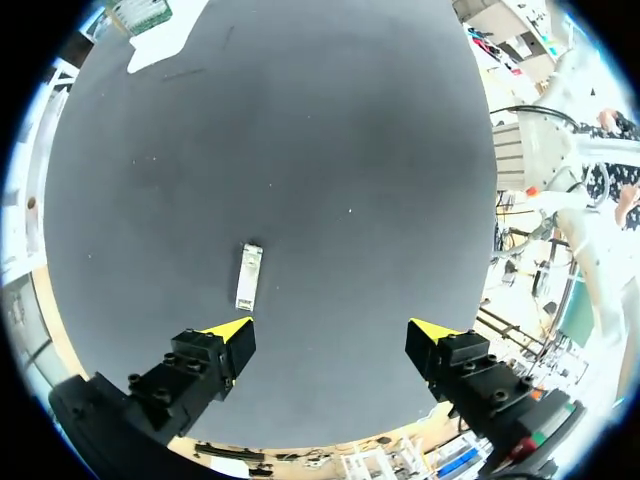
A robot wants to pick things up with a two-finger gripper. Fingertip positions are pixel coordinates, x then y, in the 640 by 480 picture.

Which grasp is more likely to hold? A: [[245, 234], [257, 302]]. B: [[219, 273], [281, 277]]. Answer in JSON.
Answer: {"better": "B", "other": "slips"}

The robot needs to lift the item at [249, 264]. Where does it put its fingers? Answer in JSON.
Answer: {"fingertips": [[227, 269], [273, 277]]}

